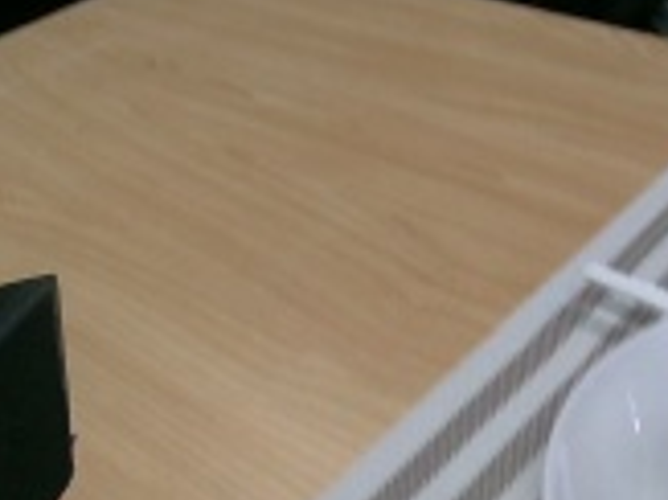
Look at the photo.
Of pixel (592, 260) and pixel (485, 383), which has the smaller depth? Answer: Pixel (485, 383)
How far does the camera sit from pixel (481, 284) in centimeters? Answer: 39.1 centimeters
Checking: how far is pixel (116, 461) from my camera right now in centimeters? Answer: 32.7 centimeters
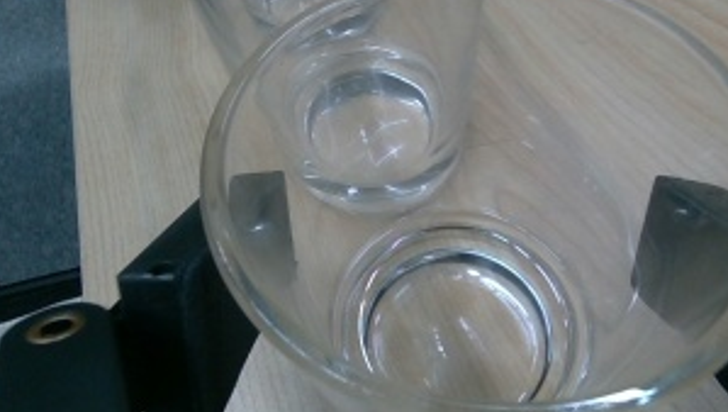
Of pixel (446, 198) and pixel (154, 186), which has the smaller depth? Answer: Pixel (446, 198)
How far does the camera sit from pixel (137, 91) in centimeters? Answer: 20.5 centimeters
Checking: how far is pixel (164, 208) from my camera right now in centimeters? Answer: 17.3 centimeters
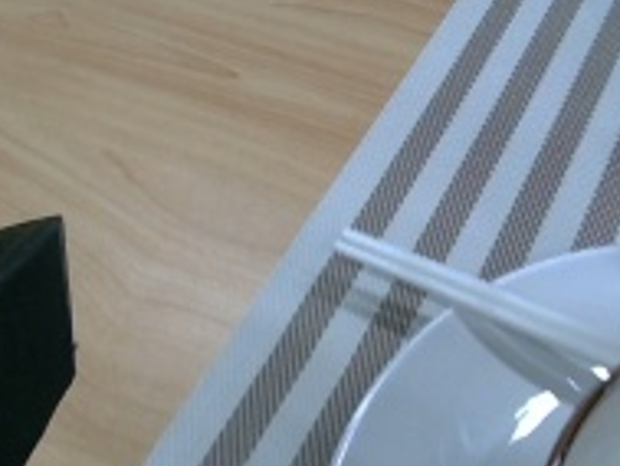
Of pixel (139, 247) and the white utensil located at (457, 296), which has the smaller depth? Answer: The white utensil located at (457, 296)
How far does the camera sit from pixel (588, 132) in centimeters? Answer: 26.4 centimeters
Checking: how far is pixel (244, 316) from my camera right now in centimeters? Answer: 23.0 centimeters
